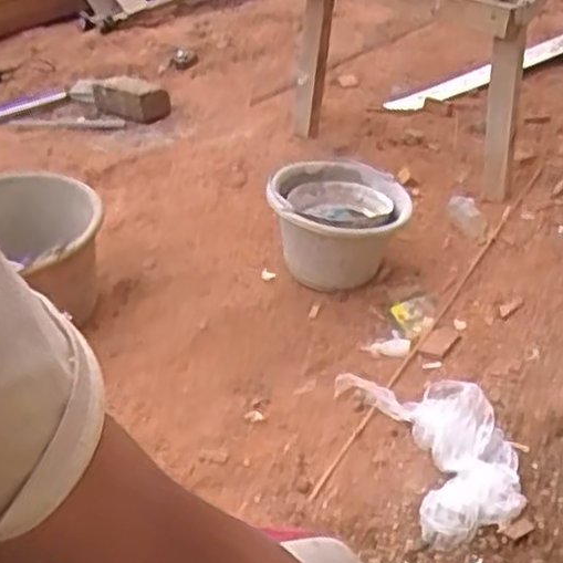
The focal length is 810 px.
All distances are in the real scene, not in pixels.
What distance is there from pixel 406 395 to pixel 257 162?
1.039 meters

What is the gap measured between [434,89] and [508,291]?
105.2 centimetres

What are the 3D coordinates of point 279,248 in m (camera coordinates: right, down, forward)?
(-0.003, -0.064, 1.575)

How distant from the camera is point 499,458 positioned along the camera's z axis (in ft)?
3.509

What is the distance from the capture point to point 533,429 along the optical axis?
112.6 cm

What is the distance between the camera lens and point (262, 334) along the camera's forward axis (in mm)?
1374

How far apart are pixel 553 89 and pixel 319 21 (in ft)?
2.744

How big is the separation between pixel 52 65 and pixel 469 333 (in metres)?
1.881

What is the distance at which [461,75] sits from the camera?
2314 millimetres

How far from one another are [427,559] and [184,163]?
1271 millimetres

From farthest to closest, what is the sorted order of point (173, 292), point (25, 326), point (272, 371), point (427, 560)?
1. point (173, 292)
2. point (272, 371)
3. point (427, 560)
4. point (25, 326)

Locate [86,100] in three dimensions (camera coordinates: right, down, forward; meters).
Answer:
(-0.552, -0.517, 2.374)

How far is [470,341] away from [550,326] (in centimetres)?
15.7

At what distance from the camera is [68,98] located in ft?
7.885

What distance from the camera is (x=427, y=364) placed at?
129.0cm

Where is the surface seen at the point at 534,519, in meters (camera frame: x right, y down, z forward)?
(0.321, 0.302, 0.990)

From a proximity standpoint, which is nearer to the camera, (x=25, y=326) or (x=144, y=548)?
(x=25, y=326)

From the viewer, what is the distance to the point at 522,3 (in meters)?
1.528

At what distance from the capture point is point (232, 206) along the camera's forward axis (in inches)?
69.47

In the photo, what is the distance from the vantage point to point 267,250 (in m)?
1.591

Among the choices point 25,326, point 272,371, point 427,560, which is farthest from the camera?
point 272,371

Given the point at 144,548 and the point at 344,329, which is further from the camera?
the point at 344,329

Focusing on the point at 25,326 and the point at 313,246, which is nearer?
the point at 25,326
